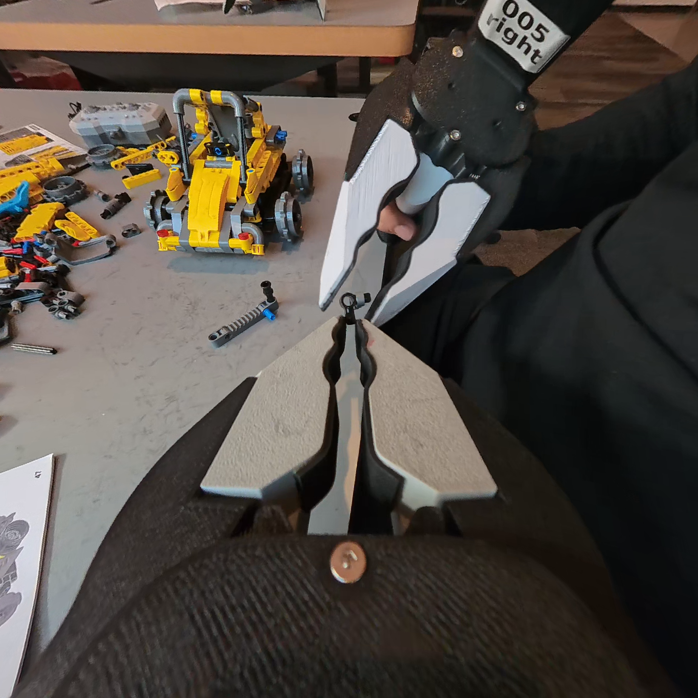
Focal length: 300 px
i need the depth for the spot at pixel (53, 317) It's 232 mm away.
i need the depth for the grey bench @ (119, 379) It's 200 mm away.
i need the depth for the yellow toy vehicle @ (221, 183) It's 241 mm away.
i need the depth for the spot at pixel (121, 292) It's 247 mm away.
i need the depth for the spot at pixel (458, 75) It's 157 mm away.
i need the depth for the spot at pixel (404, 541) It's 52 mm away.
